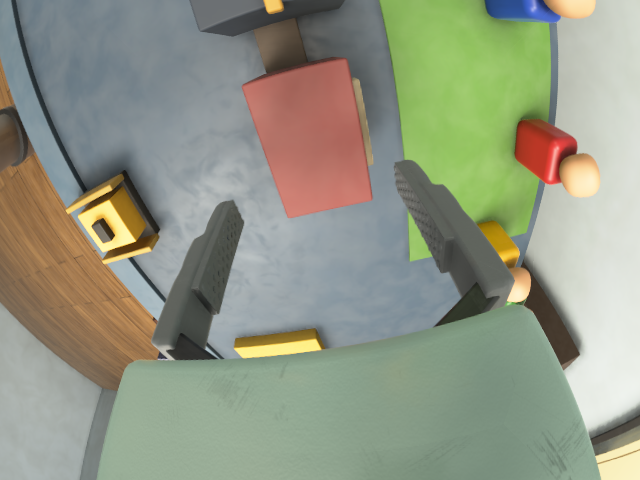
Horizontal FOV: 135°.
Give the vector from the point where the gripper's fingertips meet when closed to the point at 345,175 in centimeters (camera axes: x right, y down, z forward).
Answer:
(2.1, -2.4, 6.2)

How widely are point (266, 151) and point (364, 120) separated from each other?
7.7 cm

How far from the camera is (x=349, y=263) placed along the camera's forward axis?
391 mm

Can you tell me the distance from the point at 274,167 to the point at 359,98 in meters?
0.081

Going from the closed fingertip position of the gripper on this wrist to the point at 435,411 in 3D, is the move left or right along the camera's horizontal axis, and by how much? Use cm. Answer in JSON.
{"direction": "right", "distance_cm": 1.8}

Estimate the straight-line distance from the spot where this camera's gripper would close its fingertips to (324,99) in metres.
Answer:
0.073

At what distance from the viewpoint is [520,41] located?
188 mm

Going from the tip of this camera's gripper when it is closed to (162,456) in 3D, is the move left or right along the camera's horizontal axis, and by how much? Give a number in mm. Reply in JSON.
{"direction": "left", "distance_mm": 24}

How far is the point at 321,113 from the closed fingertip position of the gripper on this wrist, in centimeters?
6.8

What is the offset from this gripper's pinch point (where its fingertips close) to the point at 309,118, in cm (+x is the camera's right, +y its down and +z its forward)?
(-0.4, -5.7, 3.5)

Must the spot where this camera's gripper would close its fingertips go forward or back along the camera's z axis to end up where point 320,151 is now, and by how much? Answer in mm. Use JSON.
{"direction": "forward", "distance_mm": 50}

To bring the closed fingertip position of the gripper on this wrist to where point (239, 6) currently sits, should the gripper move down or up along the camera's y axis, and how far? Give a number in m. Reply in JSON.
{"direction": "up", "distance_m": 0.117}

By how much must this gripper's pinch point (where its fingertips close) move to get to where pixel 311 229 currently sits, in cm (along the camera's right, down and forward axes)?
(-0.8, 1.0, 21.7)

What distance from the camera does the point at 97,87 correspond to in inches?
8.06

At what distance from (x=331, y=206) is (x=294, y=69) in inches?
4.18

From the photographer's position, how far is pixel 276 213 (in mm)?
332

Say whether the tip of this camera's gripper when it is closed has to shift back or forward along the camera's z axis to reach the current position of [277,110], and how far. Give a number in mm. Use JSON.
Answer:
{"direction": "forward", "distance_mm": 30}

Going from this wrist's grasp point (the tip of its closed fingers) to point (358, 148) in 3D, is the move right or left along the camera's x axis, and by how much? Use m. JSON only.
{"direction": "right", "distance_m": 0.029}

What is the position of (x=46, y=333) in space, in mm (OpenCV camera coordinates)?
(-3707, 1267, 2189)

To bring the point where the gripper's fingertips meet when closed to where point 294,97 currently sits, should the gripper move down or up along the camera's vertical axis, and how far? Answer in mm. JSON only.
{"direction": "up", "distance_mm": 68}
